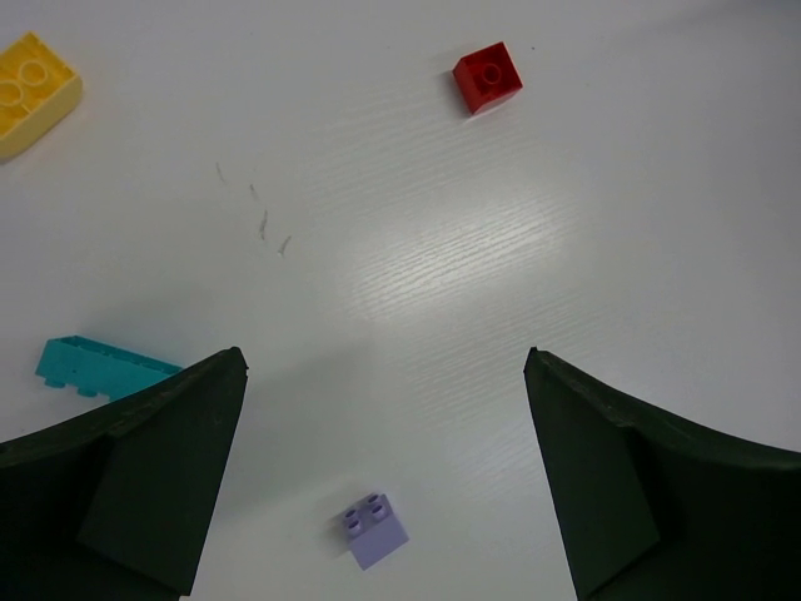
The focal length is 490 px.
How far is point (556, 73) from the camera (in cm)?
34.2
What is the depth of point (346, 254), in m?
0.309
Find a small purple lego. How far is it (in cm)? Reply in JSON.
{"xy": [371, 525], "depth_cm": 28.3}
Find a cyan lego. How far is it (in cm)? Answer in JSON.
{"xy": [98, 368], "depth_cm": 25.1}
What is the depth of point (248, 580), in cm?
29.3
